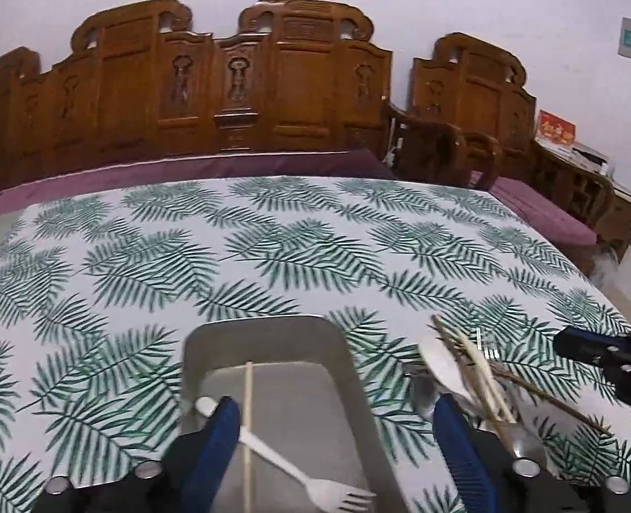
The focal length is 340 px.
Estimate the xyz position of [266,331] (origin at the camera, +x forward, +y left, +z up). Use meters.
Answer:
(0.269, 0.040, -0.060)

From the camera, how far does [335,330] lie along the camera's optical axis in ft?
0.854

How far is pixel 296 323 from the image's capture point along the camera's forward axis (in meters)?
0.269

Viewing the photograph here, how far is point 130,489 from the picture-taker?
59 millimetres

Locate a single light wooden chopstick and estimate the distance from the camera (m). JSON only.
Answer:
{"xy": [248, 480], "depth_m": 0.195}

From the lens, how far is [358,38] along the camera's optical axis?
1.185m

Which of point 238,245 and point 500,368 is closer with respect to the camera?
point 500,368

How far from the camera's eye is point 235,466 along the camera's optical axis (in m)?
0.202

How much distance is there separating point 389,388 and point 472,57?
1573 mm

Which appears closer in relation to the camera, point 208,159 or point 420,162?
point 420,162

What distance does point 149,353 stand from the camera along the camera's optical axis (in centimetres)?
28.6

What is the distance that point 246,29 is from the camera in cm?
110.2

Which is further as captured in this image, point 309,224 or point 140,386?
point 309,224

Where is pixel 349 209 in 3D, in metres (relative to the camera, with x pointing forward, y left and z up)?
(0.584, -0.058, 0.081)

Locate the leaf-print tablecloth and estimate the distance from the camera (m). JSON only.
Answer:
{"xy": [117, 269], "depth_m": 0.391}

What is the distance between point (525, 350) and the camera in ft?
1.078

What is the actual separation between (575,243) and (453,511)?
119.7cm

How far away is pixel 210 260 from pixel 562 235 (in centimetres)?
113.7

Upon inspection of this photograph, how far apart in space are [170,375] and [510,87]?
177.8 cm

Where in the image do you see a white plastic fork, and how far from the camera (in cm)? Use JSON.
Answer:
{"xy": [308, 480], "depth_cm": 19.8}
